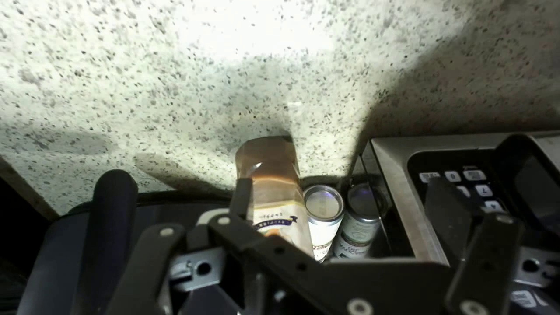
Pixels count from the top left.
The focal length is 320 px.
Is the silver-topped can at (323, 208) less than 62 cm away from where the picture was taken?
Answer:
Yep
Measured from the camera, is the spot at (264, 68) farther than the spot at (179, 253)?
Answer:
Yep
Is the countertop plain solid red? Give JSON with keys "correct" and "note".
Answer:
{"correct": false, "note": "the countertop is pale with dark speckles, not solid red"}
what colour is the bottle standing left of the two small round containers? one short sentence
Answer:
The bottle is brown.
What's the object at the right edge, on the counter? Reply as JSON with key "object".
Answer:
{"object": "an appliance with a keypad, looks like a microwave"}
